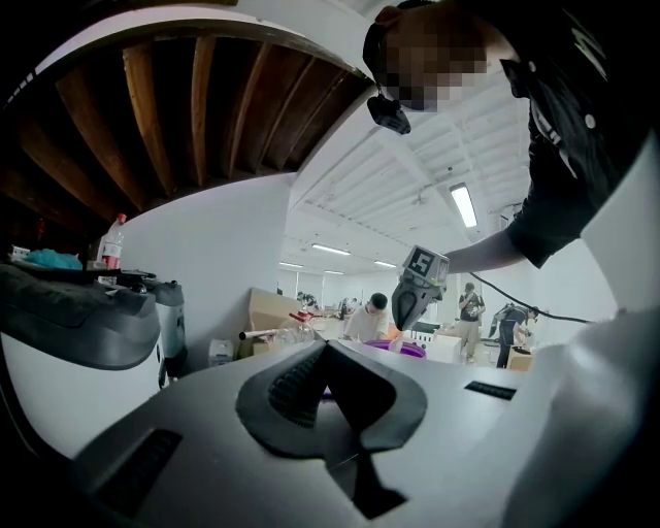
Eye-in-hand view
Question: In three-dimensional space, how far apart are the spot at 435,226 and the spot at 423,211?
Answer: ~73cm.

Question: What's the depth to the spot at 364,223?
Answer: ~311cm.

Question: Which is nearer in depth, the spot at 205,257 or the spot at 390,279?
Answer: The spot at 205,257.

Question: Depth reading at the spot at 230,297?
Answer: ~124cm.

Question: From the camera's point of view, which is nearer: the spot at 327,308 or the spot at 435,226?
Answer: The spot at 435,226.

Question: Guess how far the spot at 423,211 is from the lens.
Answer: ~238cm.

